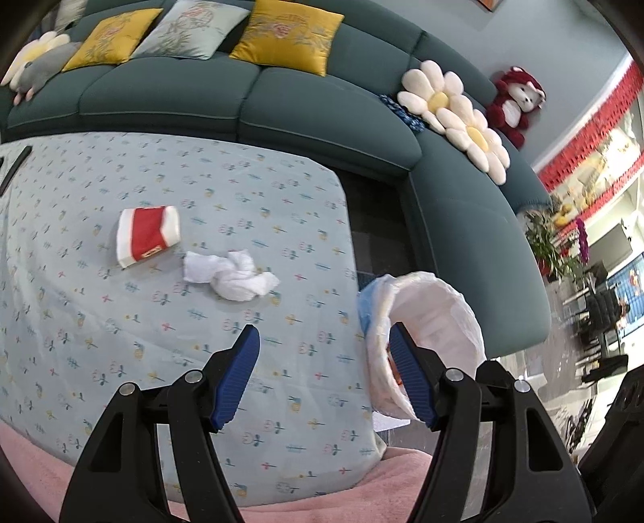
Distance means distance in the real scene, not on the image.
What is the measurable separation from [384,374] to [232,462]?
0.216 meters

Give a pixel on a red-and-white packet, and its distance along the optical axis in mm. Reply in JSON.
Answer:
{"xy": [148, 235], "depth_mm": 244}

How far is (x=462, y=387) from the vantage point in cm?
6.6

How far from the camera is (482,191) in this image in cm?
86.0

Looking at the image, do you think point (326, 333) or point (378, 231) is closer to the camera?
point (326, 333)

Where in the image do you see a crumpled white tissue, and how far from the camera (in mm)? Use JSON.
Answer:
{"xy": [234, 278], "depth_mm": 275}

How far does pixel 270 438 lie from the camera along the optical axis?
8.82 inches

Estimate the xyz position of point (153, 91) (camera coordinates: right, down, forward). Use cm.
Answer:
(-56.4, -56.4, 53.2)

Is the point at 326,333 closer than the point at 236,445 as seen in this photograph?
No

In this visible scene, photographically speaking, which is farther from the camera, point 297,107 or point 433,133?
point 433,133

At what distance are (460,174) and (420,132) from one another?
0.945 ft

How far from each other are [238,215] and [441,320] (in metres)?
0.420

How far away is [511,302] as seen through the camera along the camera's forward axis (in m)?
0.608

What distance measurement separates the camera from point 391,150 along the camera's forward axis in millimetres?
839

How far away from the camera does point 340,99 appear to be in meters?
0.791

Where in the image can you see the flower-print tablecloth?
[100,342]

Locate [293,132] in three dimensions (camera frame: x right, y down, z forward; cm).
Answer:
(-9.6, -42.3, 73.7)

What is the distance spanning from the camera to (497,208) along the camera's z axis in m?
0.854

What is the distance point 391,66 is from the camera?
97.9cm

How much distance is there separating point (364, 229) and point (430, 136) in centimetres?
55.8

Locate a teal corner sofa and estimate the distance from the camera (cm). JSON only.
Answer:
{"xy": [322, 121], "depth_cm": 73.7}
